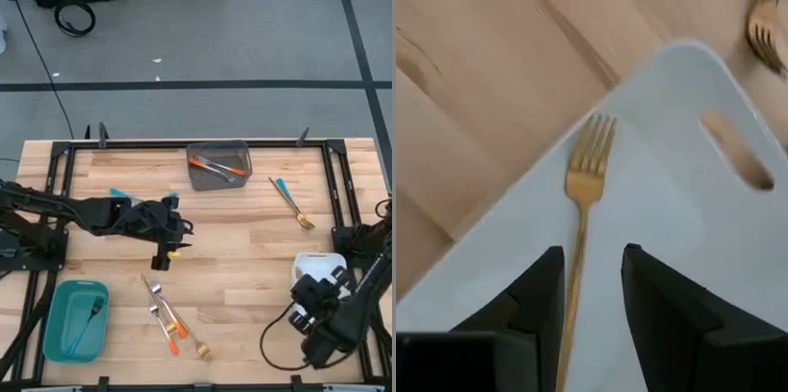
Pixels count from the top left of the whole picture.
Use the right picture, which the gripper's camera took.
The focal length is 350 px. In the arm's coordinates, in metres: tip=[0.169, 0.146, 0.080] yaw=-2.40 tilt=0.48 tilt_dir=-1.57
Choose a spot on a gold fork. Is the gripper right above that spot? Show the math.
Gold fork: pixel (586, 196)
Where the gripper would land: (524, 228)
Gap right in the picture ≈ 0.037 m
Gap up in the picture ≈ 0.019 m
Picture right, in the arm's axes = (cos(yaw), sin(yaw)) = (cos(-2.40), sin(-2.40)) = (-0.737, -0.675)
Picture up, in the arm's axes = (-sin(yaw), cos(yaw)) = (0.675, -0.737)
Move = gap right · picture right + gap up · picture up = 0.037 · (-0.737, -0.675) + 0.019 · (0.675, -0.737) = (-0.014, -0.039) m
Target = tip + move = (0.169, 0.146) + (-0.014, -0.039) = (0.155, 0.107) m
Length of the move = √((-0.014)² + (-0.039)²) = 0.041 m
Lined up (within 0.02 m)? 0.041 ≥ 0.02, so no
